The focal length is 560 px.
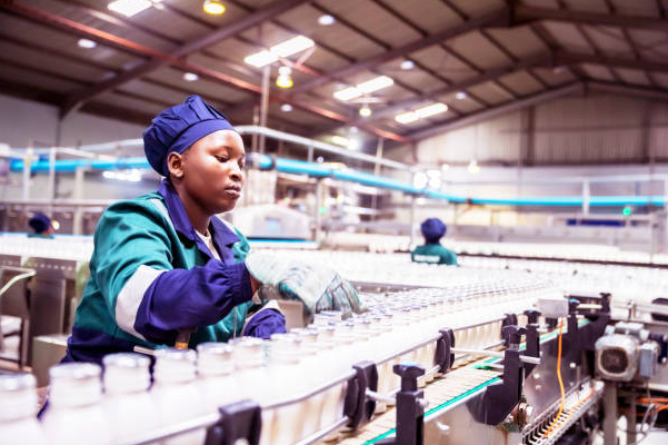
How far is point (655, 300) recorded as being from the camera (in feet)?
7.45

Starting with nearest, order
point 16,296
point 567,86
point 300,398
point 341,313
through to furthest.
point 300,398 → point 341,313 → point 16,296 → point 567,86

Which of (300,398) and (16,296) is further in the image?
(16,296)

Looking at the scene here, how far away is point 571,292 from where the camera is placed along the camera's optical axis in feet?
7.70

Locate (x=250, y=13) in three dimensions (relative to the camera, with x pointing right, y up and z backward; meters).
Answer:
(-1.37, 3.42, -9.14)

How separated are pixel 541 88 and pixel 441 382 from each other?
15034 millimetres

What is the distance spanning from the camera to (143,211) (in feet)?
3.67

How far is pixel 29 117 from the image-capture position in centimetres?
1136

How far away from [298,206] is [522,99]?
9023 mm

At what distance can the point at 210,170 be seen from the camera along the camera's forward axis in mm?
1226

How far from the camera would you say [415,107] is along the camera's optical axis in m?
14.2

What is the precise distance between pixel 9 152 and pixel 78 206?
4.59 ft

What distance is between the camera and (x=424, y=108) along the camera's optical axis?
14.5 m

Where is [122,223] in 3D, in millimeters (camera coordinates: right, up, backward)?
(-398, -1, -1050)

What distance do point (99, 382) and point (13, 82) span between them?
487 inches

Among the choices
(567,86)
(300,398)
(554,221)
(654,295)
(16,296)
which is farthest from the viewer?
(567,86)

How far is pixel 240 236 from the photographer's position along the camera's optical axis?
4.95 ft

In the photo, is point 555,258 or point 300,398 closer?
point 300,398

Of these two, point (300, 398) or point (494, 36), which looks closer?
point (300, 398)

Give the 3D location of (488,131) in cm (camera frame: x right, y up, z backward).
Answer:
(437, 256, -1579)

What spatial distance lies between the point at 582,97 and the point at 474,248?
963cm

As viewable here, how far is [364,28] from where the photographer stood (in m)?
10.3

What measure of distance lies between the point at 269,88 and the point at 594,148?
8525 millimetres
